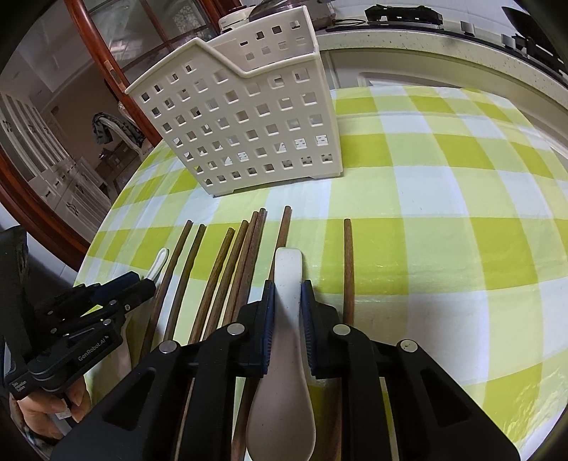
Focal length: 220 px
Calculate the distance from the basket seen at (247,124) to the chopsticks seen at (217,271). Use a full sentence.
The estimated distance from the chopsticks seen at (217,271) to the basket seen at (247,124) is 0.11 m.

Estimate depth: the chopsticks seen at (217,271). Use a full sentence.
The photo places the chopsticks seen at (217,271) at a depth of 0.17 m.

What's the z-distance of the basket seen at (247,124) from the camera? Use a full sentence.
In camera coordinates, the basket seen at (247,124) has a depth of 0.15 m.

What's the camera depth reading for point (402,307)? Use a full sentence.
In this image, the depth of point (402,307) is roughly 0.11 m.

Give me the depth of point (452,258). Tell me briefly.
Point (452,258) sits 0.11 m from the camera.

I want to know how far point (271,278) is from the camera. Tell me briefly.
The camera depth at point (271,278) is 0.14 m.

